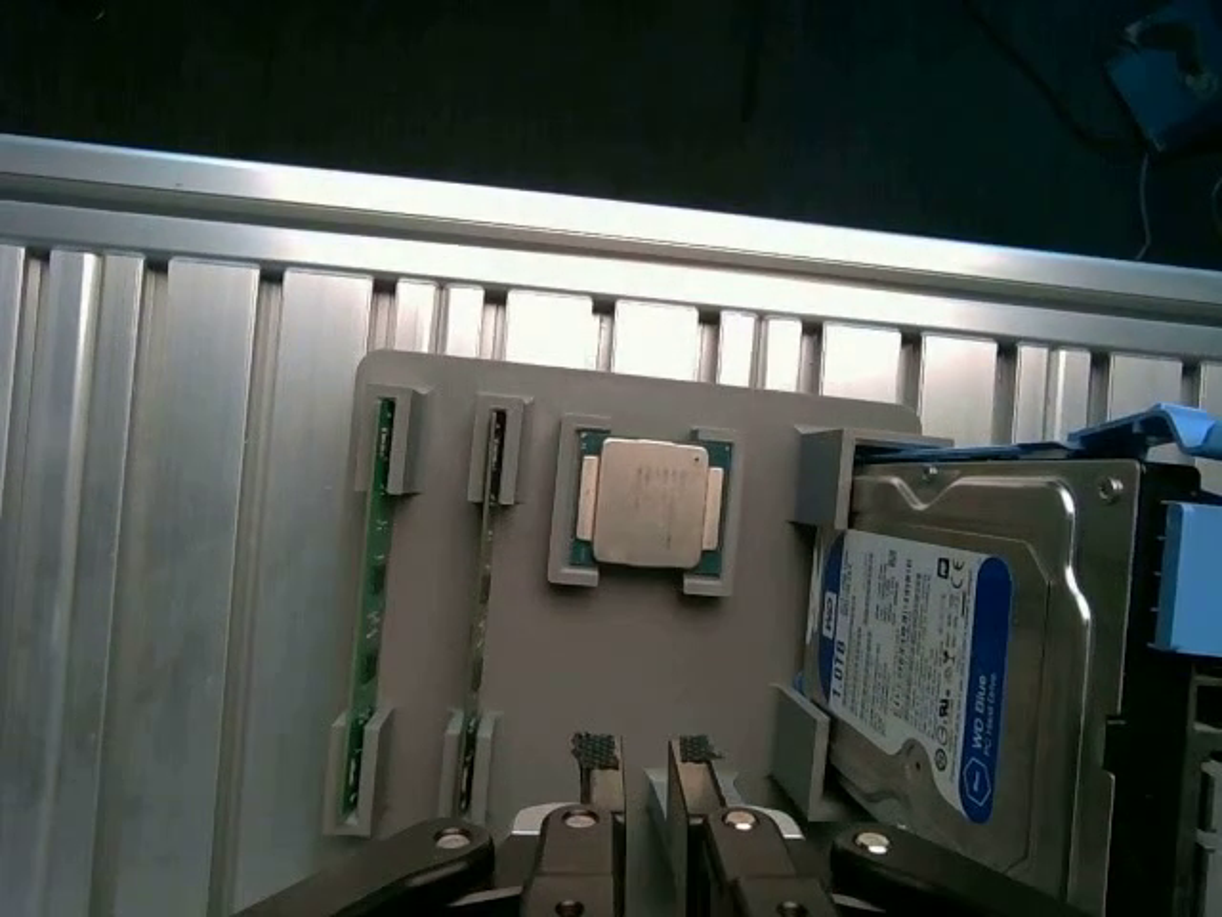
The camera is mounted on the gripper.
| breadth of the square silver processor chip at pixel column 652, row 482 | 4 centimetres |
